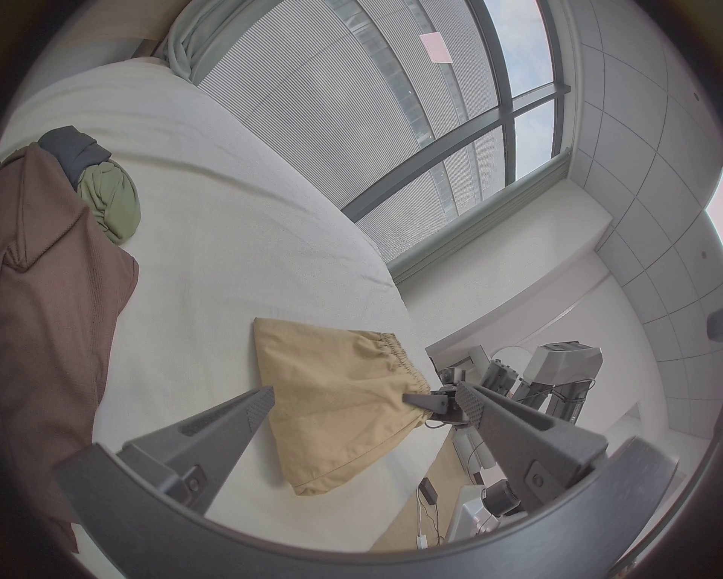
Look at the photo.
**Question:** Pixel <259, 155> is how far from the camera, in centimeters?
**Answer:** Around 64.8 cm.

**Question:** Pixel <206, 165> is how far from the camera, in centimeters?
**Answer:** Around 34.5 cm.

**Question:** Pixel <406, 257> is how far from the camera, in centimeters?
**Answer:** Around 191.1 cm.

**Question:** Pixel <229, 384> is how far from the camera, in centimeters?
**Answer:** Around 20.8 cm.

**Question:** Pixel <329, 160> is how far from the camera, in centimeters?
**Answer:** Around 113.5 cm.

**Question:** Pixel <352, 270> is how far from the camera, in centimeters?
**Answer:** Around 82.6 cm.

